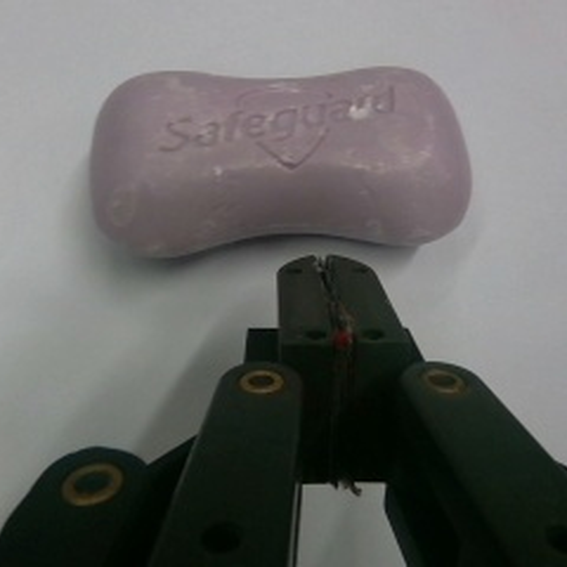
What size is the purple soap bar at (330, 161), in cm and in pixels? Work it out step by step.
Real size ≈ 8.8 cm
Endpoints: (92, 165), (466, 160)
Size in the image = √((466 − 92)² + (165 − 160)²) = 374 px
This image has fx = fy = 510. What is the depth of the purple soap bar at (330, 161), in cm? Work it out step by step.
Depth = focal length × real size ÷ size in the image = 510 × 8.8 ÷ 374 = 12.0 cm
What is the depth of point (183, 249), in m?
0.12
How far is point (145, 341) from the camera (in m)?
0.13
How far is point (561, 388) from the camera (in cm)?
13.0
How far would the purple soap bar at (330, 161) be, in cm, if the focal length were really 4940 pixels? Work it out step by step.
Depth = focal length × real size ÷ size in the image = 4940 × 8.8 ÷ 374 = 116.2 cm
